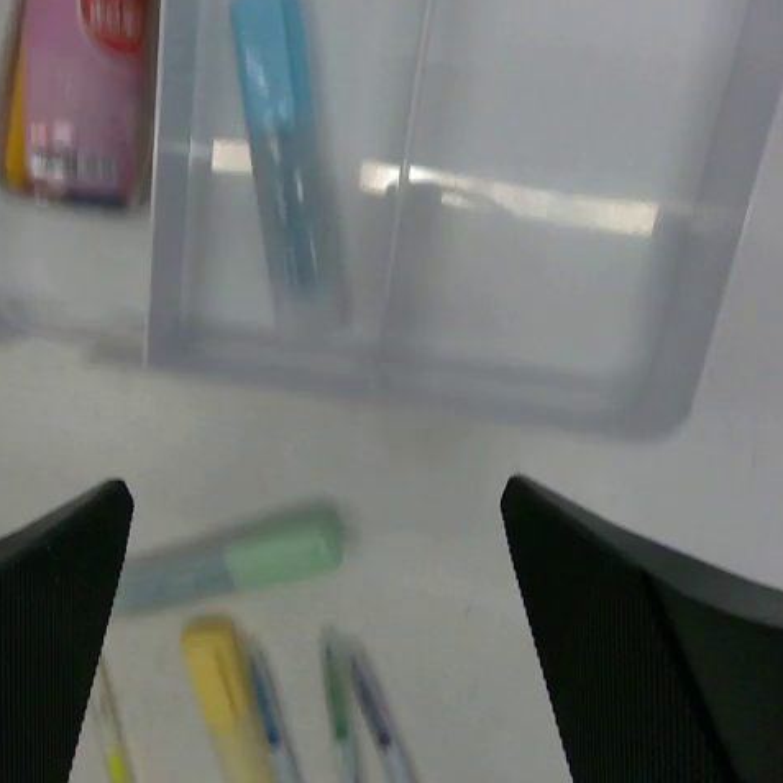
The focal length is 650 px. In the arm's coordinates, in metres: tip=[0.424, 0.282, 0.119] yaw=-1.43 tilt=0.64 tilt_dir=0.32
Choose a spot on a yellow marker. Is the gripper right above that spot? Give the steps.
Yellow marker: pixel (217, 663)
Going straight down, the gripper lands at: (356, 380)
Error right in the picture ≈ -0.057 m
Error up in the picture ≈ -0.124 m
Picture right, in the arm's axes = (cos(yaw), sin(yaw)) = (cos(-1.43), sin(-1.43)) = (0.140, -0.990)
Picture up, in the arm's axes = (-sin(yaw), cos(yaw)) = (0.990, 0.140)
Move = error right × picture right + error up × picture up = -0.057 × (0.140, -0.990) + (-0.124) × (0.990, 0.140) = (-0.131, 0.039) m
Target = tip + move = (0.424, 0.282) + (-0.131, 0.039) = (0.293, 0.321) m
Distance to move = √((-0.131)² + 0.039²) = 0.137 m
Lined up (within 0.02 m)? 0.137 ≥ 0.02, so no
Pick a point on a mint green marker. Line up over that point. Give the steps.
Mint green marker: pixel (297, 544)
Going straight down, the gripper lands at: (356, 380)
Error right in the picture ≈ -0.021 m
Error up in the picture ≈ -0.066 m
Picture right, in the arm's axes = (cos(yaw), sin(yaw)) = (cos(-1.43), sin(-1.43)) = (0.140, -0.990)
Picture up, in the arm's axes = (-sin(yaw), cos(yaw)) = (0.990, 0.140)
Move = error right × picture right + error up × picture up = -0.021 × (0.140, -0.990) + (-0.066) × (0.990, 0.140) = (-0.068, 0.012) m
Target = tip + move = (0.424, 0.282) + (-0.068, 0.012) = (0.356, 0.294) m
Distance to move = √((-0.068)² + 0.012²) = 0.069 m
Lined up before the move (within 0.02 m)? 0.069 ≥ 0.02, so no
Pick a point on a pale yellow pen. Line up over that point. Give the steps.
Pale yellow pen: pixel (104, 708)
Going straight down, the gripper lands at: (356, 380)
Error right in the picture ≈ -0.121 m
Error up in the picture ≈ -0.168 m
Picture right, in the arm's axes = (cos(yaw), sin(yaw)) = (cos(-1.43), sin(-1.43)) = (0.140, -0.990)
Picture up, in the arm's axes = (-sin(yaw), cos(yaw)) = (0.990, 0.140)
Move = error right × picture right + error up × picture up = -0.121 × (0.140, -0.990) + (-0.168) × (0.990, 0.140) = (-0.183, 0.096) m
Target = tip + move = (0.424, 0.282) + (-0.183, 0.096) = (0.241, 0.378) m
Distance to move = √((-0.183)² + 0.096²) = 0.207 m
Lined up before the move (within 0.02 m)? 0.207 ≥ 0.02, so no
